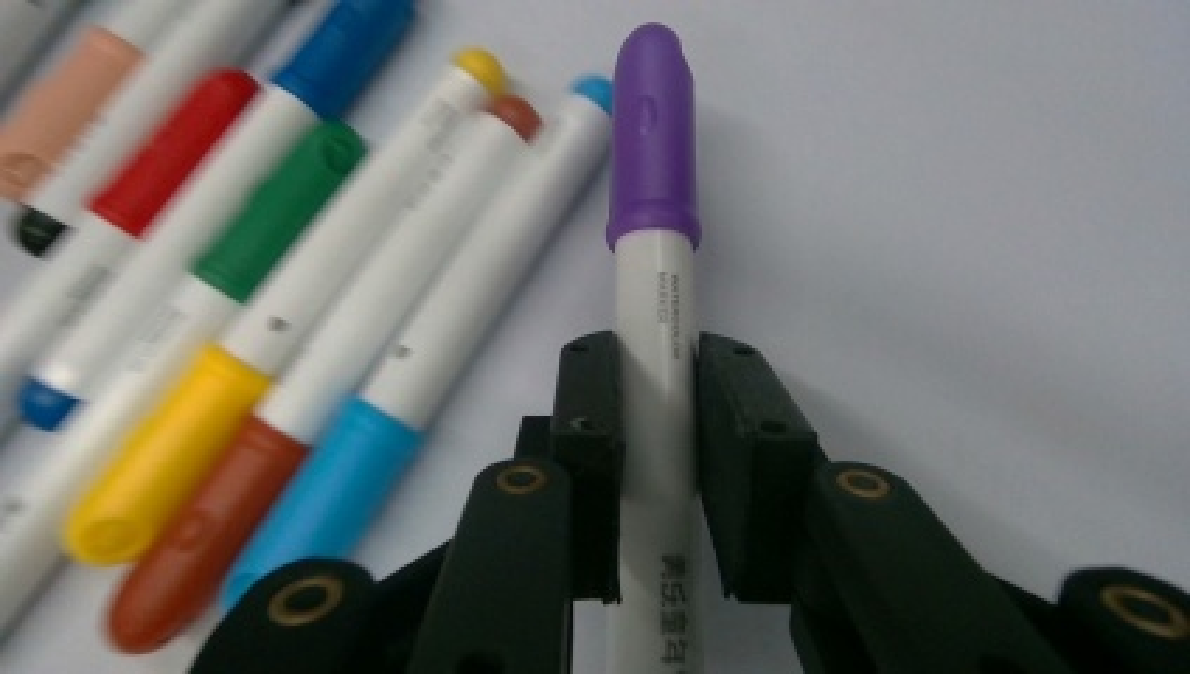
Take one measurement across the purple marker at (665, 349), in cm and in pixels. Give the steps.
True span: about 1.1 cm
Edges: (622, 349), (692, 349)
Span in the image = 692 - 622 = 70 px
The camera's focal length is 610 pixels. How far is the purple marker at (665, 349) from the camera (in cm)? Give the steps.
Depth = focal length * true span / span in the image = 610 * 1.1 / 70 = 9.6 cm
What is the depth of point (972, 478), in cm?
12.2
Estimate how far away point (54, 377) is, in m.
0.128
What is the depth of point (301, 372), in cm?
12.5
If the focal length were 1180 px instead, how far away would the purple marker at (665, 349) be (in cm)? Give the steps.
Depth = focal length * true span / span in the image = 1180 * 1.1 / 70 = 18.5 cm
